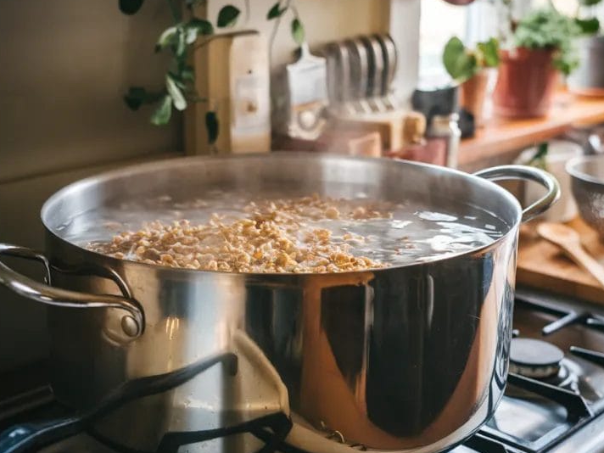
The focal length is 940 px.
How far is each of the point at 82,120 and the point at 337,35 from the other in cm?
54

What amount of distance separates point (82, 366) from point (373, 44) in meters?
0.98

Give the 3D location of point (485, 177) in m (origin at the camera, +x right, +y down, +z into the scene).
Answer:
(0.25, -0.07, 1.28)

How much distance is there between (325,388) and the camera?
87cm

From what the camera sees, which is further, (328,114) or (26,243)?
(328,114)

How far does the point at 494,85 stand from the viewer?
2.33 m

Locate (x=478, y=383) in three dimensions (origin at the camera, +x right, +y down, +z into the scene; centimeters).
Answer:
(18, 16, 96)

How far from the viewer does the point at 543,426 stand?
47.8 inches

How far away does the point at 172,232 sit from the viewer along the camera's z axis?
1.11 meters

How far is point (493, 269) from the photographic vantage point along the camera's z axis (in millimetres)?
936

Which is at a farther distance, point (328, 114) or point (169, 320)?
point (328, 114)

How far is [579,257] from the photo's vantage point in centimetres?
169

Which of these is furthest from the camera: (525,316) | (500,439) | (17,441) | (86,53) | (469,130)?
(469,130)

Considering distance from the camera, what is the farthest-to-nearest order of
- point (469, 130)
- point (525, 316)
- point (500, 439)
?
point (469, 130) > point (525, 316) > point (500, 439)

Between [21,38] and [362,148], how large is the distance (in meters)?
0.57

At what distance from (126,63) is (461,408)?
30.0 inches

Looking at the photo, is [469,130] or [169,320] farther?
[469,130]

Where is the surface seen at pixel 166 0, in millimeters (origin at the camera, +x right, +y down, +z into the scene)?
(-205, -343, 1433)

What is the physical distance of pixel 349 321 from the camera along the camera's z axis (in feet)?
2.79

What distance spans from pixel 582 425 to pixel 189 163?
0.62m

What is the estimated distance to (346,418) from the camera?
34.6 inches

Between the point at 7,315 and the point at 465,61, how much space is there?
3.60 feet

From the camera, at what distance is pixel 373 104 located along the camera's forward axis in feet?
5.78
